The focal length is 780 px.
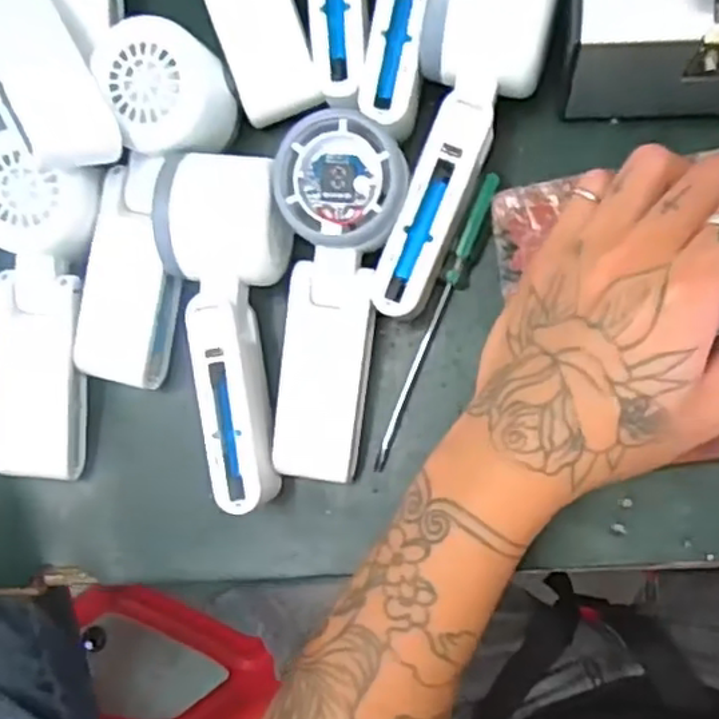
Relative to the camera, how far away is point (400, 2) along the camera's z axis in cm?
37.2

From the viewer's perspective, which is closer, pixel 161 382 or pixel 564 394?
pixel 564 394

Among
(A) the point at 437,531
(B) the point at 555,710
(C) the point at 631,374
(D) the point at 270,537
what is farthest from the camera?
(B) the point at 555,710

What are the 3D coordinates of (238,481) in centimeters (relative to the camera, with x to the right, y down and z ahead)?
(-5.7, 5.9, 36.7)

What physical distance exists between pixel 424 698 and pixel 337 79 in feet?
0.917

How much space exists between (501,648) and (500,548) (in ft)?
0.823

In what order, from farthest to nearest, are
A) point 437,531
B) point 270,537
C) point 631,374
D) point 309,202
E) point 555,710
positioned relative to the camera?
point 555,710 → point 270,537 → point 309,202 → point 437,531 → point 631,374

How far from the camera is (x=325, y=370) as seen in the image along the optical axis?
375mm

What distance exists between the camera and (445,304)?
0.390 metres

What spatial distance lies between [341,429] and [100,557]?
0.486 ft

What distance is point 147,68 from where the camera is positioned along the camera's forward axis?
14.67 inches

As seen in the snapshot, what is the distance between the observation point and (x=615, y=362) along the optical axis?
0.925 ft

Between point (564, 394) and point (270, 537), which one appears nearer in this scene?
point (564, 394)

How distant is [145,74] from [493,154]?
6.51 inches

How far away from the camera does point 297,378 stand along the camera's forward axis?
1.247 ft

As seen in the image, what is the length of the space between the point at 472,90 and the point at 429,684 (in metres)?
0.262

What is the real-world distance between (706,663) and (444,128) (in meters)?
0.388

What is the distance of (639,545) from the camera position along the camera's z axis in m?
0.367

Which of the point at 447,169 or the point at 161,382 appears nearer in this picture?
the point at 447,169

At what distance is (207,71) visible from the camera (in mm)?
382

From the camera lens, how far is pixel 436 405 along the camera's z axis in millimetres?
397

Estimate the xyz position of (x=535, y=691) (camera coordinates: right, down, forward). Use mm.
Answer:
(118, 223, 498)

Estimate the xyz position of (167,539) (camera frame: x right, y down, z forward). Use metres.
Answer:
(-0.100, 0.095, 0.403)
